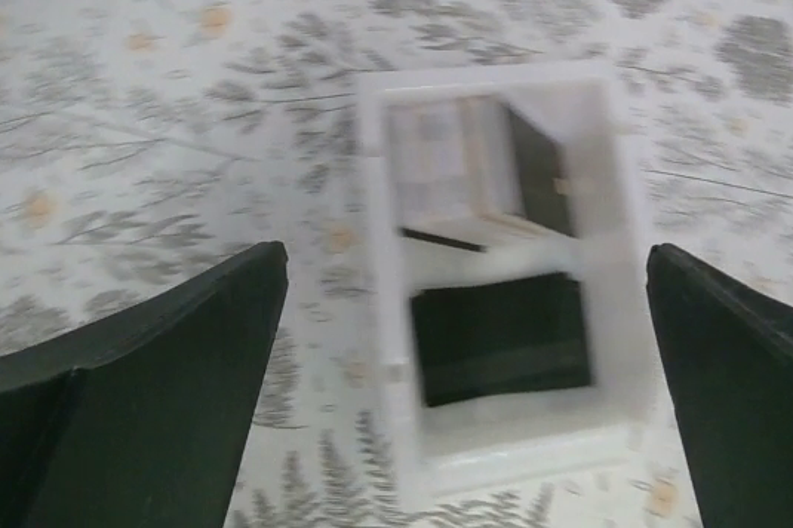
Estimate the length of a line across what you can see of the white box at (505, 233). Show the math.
Real size: about 19.6 cm
Opposite edges: (489, 67), (530, 478)
Size in the image = sqrt((530 - 489)^2 + (478 - 67)^2) = 413 px
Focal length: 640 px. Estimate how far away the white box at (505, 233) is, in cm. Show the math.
Depth = focal length * real size / size in the image = 640 * 19.6 / 413 = 30.4 cm
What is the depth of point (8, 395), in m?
0.06
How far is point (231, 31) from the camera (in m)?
0.35
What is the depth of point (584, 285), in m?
0.33
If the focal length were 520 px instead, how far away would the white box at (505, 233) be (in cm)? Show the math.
Depth = focal length * real size / size in the image = 520 * 19.6 / 413 = 24.7 cm
